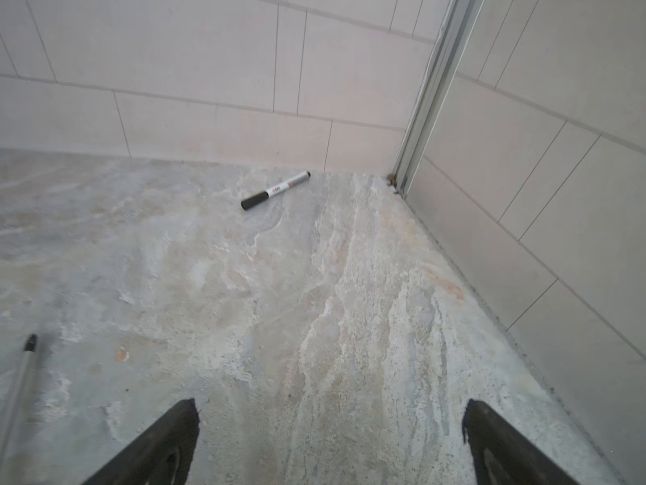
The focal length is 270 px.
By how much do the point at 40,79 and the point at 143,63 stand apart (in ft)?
0.413

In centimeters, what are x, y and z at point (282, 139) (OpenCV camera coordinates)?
(-7.1, -16.9, 49.0)

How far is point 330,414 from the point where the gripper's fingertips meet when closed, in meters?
0.114

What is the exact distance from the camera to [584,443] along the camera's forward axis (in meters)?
0.202

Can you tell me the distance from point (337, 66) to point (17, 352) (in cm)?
48.1

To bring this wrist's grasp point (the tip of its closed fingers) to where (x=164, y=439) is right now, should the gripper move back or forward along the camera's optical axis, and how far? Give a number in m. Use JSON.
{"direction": "back", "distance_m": 0.020}

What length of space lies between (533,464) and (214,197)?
394 mm

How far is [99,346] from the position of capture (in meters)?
0.203

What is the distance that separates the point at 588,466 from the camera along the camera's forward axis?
192mm

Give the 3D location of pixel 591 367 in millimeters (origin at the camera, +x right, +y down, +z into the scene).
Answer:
(260, 113, 248)

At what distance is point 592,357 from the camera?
249 mm

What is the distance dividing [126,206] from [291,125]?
0.902 feet

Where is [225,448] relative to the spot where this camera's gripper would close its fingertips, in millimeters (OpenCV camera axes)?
(-62, 65, 73)

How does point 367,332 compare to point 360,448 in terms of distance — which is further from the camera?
point 367,332

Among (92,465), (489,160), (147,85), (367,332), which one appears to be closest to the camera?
(92,465)

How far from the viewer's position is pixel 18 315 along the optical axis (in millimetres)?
211

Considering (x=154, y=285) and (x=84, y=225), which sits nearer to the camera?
(x=154, y=285)

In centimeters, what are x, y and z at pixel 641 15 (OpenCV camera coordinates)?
(26.9, -17.9, 23.0)

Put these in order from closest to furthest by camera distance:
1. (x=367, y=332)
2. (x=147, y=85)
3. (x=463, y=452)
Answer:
(x=463, y=452) → (x=367, y=332) → (x=147, y=85)

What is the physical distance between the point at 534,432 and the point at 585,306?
0.443 feet

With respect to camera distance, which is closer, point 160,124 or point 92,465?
point 92,465

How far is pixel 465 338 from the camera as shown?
0.263 metres

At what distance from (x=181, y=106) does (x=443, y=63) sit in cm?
42.5

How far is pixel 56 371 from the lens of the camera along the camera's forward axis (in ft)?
0.607

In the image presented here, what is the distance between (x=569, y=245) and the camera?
27.3 cm

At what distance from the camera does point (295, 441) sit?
0.568ft

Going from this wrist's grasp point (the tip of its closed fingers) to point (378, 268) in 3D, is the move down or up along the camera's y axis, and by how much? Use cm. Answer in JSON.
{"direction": "up", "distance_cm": 2.4}
